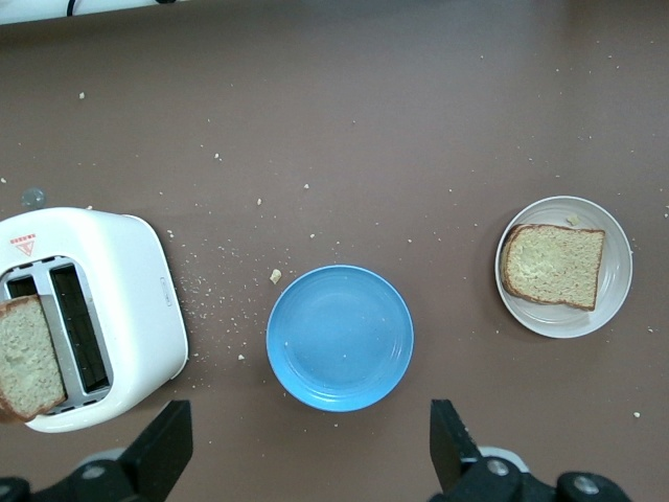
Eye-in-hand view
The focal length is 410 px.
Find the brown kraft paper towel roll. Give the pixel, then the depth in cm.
no brown kraft paper towel roll in view

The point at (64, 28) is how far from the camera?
roughly 54.9 cm

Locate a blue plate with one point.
(340, 337)

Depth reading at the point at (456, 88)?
roughly 57.4 cm

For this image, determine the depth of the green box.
no green box in view

